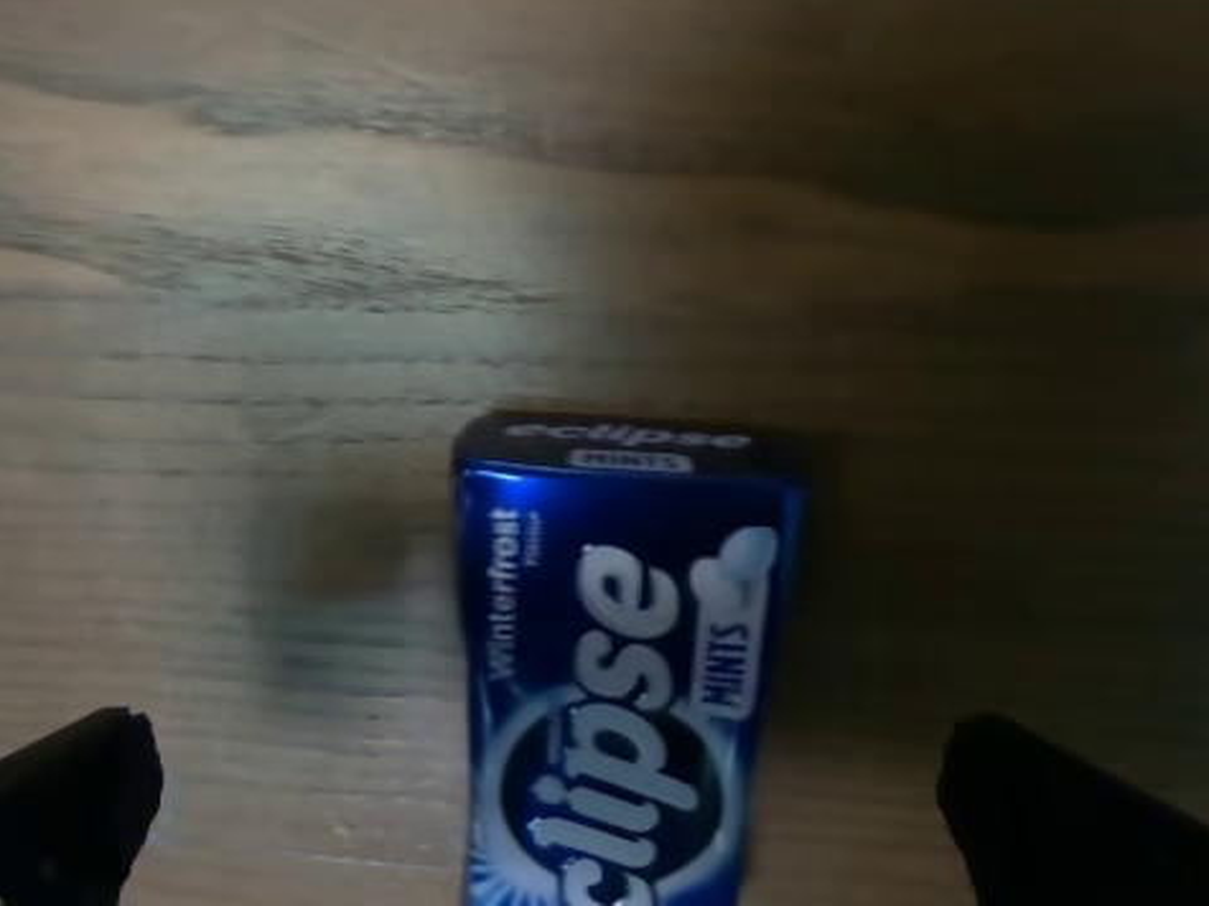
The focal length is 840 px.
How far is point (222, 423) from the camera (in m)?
0.114
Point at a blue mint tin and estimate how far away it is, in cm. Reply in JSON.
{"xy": [627, 512], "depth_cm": 9.1}
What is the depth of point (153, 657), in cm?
12.5
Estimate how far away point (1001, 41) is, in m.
0.097
